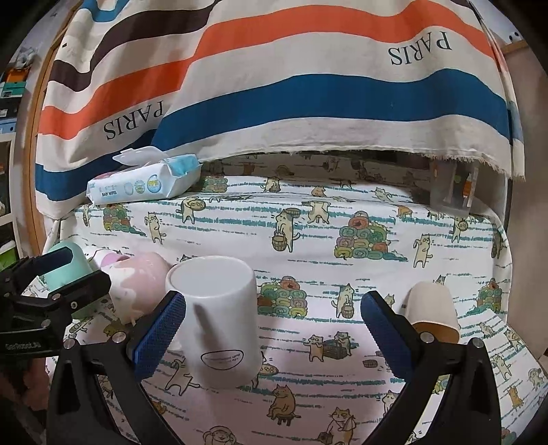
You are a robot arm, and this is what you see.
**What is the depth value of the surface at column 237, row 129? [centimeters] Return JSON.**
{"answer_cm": 30.5}

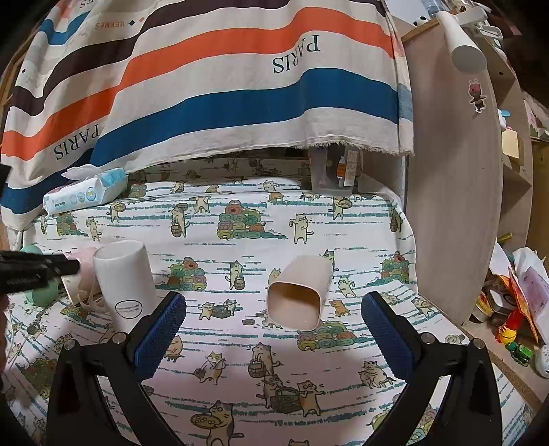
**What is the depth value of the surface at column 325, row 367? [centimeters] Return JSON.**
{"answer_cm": 18.6}

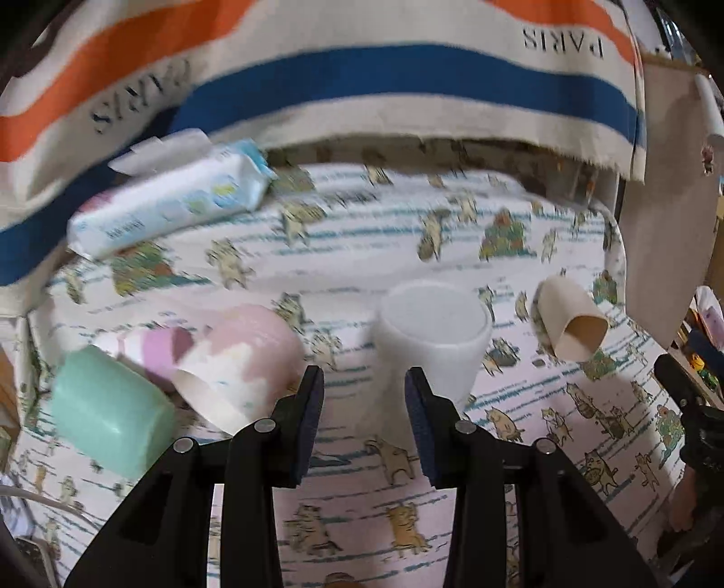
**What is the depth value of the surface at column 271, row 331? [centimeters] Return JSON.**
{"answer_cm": 21.1}

